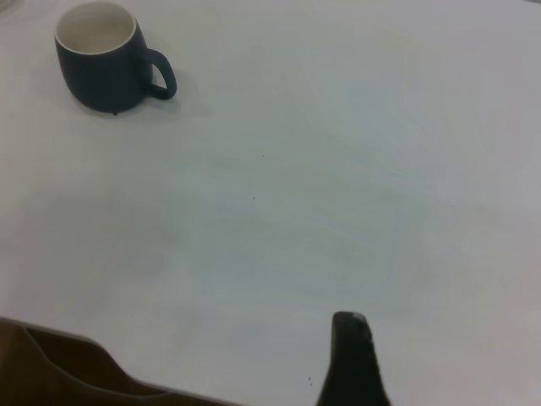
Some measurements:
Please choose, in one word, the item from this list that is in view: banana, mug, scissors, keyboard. Mug
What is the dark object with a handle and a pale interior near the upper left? A mug
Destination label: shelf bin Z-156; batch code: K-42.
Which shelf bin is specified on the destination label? The destination label specifies shelf bin Z-156.
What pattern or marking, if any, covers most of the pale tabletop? Plain, with a few tiny specks
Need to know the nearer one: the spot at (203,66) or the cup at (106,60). cup at (106,60)
